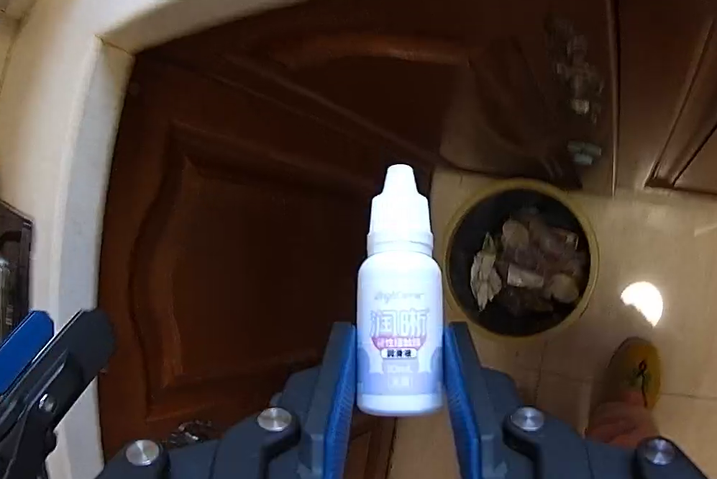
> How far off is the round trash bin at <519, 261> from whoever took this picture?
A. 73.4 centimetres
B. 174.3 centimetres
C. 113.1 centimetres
A. 73.4 centimetres
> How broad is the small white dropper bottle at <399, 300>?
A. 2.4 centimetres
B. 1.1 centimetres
A. 2.4 centimetres
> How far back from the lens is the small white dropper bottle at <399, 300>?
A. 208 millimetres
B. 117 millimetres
B. 117 millimetres
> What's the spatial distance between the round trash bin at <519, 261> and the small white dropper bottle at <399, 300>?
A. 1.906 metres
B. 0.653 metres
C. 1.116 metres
B. 0.653 metres
